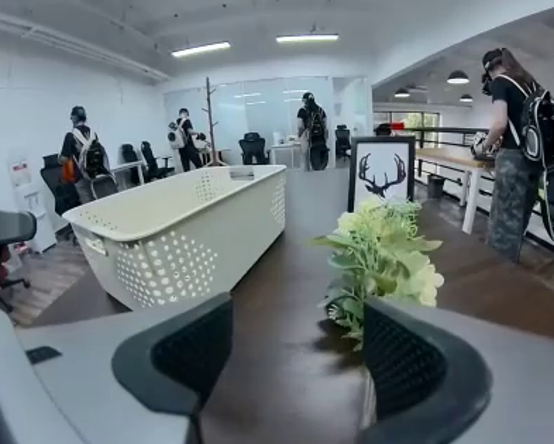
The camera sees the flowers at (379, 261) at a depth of 0.6 ft.
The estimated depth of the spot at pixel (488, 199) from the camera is 6.1 ft.
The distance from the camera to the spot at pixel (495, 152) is 3.2 ft.
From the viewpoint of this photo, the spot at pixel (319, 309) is 0.9 ft away.
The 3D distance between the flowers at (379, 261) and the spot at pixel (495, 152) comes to 5.4 ft.
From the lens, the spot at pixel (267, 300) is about 1.0 ft away.
